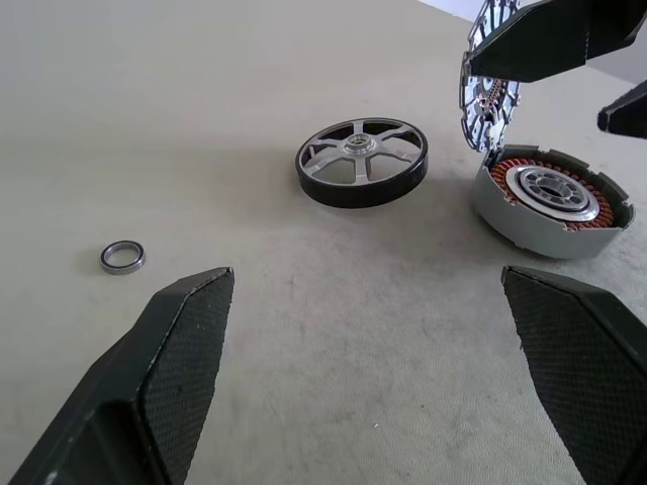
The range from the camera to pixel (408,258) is 18.1 cm.
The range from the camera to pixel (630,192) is 24.2 cm.
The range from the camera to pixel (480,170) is 20.2 cm.
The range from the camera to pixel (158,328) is 6.5 cm.
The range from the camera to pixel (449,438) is 12.7 cm.
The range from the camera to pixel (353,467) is 11.8 cm.
